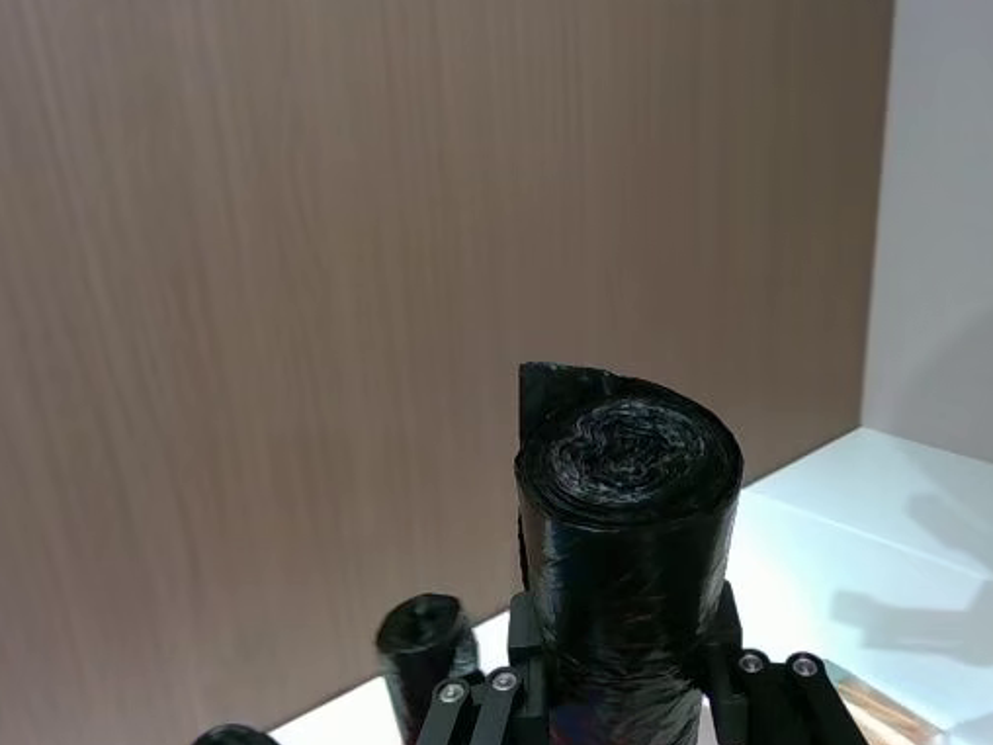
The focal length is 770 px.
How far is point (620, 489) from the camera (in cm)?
15.6
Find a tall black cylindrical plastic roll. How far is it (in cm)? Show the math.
Position in the image: (624, 468)
Endpoints: (526, 571), (724, 571)
Apparent size = 724 − 526 = 198 px
Real size ≈ 4.2 cm
Depth = focal length × real size ÷ apparent size = 770 × 4.2 ÷ 198 = 16.3 cm
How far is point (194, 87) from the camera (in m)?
0.408
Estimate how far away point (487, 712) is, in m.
0.158
